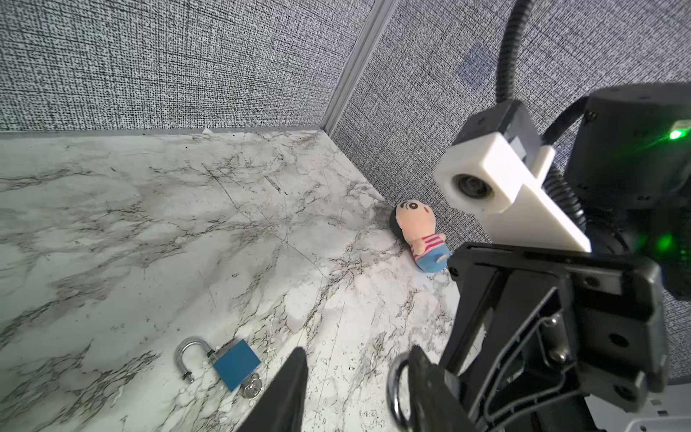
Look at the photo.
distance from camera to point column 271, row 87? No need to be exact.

approx. 57 cm

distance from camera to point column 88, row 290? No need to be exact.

approx. 25 cm

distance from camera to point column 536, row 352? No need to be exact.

approx. 13 cm

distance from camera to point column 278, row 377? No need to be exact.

approx. 8 cm

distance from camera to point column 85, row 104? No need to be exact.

approx. 36 cm

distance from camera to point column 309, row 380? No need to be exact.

approx. 31 cm

